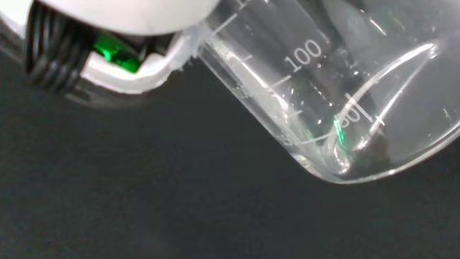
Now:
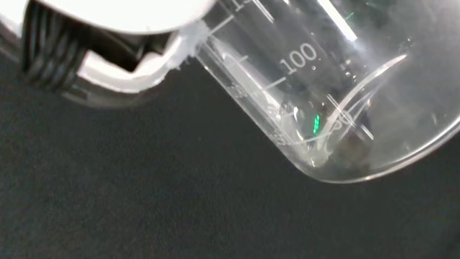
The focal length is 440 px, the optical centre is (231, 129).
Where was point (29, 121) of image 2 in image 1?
[26, 167]
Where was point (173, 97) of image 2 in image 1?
[167, 127]
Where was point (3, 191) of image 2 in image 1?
[4, 240]
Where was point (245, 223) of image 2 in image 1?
[258, 249]
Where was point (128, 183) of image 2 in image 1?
[128, 219]
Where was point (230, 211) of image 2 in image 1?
[240, 238]
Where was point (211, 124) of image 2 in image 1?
[209, 149]
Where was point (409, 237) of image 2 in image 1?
[446, 248]
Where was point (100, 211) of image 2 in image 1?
[102, 251]
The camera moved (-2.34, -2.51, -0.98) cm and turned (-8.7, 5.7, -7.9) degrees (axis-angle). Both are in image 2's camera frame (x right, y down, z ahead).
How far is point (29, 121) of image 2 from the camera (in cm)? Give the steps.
Same point in image 1: (26, 167)
Lens distortion: small
Without the rotation = (26, 167) rotated by (8.7, -5.7, 7.9) degrees = (-30, 67)
Shift in x = -30 − 29 = -59 px
Pixels from centre = -30 − 231 = -261 px
Depth = (focal length × move right − pixels from centre × move ahead) ÷ shift = (440 × (-2.34) − (-261) × (-0.98)) ÷ (-59) = (-1029.6 − 255.78) ÷ (-59) = -1285.38 ÷ (-59) = 21.8 cm
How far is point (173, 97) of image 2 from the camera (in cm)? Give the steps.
Same point in image 1: (167, 127)
Lens distortion: small
Without the rotation = (167, 127) rotated by (8.7, -5.7, 7.9) degrees = (126, 47)
Shift in y = 47 − 97 = -50 px
Pixels from centre = 47 − 129 = -82 px
Depth = (focal length × move down − pixels from centre × move ahead) ÷ shift = (440 × (-2.51) − (-82) × (-0.98)) ÷ (-50) = (-1104.4 − 80.36) ÷ (-50) = -1184.76 ÷ (-50) = 23.7 cm
